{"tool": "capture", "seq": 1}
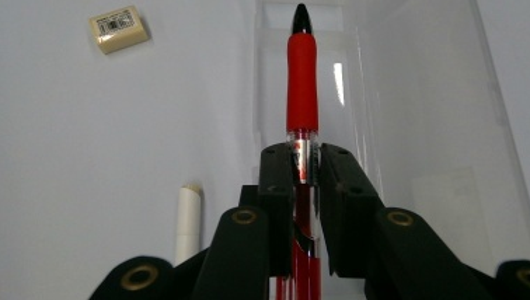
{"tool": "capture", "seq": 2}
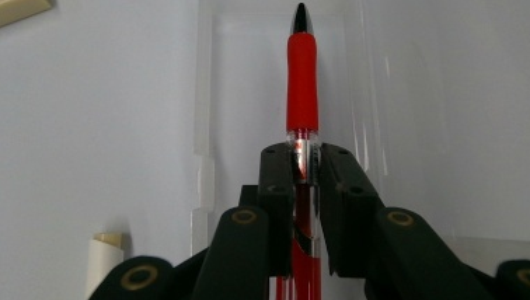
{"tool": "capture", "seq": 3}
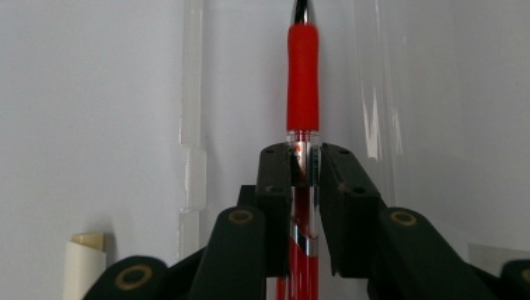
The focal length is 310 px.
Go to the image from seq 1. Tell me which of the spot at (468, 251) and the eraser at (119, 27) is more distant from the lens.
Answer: eraser at (119, 27)
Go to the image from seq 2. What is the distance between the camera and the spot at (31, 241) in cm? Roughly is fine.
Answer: 13
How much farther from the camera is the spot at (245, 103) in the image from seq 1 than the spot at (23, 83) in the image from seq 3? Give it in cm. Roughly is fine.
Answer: 8
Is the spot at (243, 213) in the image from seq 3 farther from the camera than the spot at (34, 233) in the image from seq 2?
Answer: No
